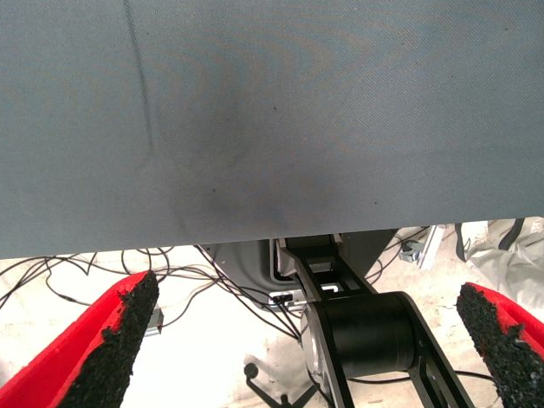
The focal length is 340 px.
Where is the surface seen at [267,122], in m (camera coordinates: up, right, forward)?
(0.047, -0.003, 0.194)

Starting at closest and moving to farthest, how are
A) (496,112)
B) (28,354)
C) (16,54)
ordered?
(16,54) → (496,112) → (28,354)

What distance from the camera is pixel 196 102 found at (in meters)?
0.183

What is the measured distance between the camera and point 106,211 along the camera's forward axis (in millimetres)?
204

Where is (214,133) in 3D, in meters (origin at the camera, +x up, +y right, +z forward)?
(0.040, -0.033, 0.192)

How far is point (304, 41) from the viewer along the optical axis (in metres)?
0.177

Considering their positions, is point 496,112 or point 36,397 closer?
point 36,397

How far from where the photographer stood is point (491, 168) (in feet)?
0.758

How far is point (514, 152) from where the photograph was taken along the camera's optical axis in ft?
0.745

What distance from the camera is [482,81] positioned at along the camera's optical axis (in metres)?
0.202

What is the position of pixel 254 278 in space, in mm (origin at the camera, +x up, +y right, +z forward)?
(-215, -51, 968)

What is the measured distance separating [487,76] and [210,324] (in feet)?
4.755

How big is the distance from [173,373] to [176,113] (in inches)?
65.82

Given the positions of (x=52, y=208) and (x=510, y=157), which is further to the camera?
(x=510, y=157)

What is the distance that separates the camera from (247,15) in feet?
0.548

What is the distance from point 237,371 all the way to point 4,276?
3.443 feet

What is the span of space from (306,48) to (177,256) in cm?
119.6

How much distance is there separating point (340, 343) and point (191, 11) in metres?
0.457

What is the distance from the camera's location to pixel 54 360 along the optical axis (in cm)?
6.5

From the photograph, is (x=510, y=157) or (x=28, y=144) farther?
(x=510, y=157)

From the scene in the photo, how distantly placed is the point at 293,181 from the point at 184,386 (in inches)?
67.98

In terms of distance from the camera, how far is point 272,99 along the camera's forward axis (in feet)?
0.617

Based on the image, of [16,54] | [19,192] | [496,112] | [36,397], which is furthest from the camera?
[496,112]
